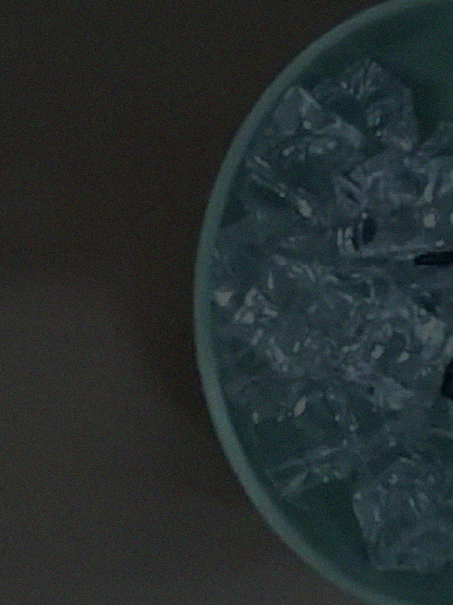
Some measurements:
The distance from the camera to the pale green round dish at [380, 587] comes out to 14.4 cm.
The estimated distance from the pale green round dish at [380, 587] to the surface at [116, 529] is 6.9 cm.
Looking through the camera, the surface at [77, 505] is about 17.2 cm away.
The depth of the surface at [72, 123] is 16.9 cm.
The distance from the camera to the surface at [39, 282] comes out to 16.8 cm.
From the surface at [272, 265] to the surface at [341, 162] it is 3.0 cm.
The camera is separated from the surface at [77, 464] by 17.1 cm.
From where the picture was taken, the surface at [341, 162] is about 15.4 cm away.
